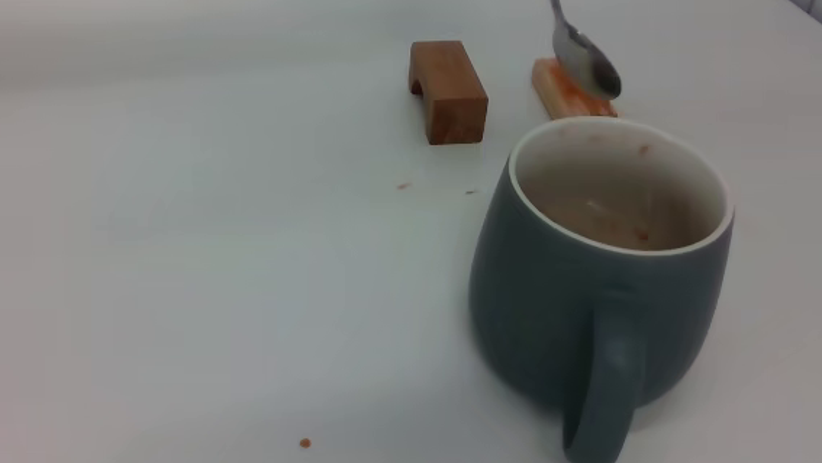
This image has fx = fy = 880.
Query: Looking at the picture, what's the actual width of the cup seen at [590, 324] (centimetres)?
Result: 8.9 centimetres
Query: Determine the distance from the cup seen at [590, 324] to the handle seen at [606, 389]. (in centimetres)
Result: 2.5 centimetres
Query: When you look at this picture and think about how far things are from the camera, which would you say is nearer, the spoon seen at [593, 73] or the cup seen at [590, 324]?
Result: the cup
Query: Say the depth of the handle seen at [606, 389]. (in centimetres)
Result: 28.4 centimetres
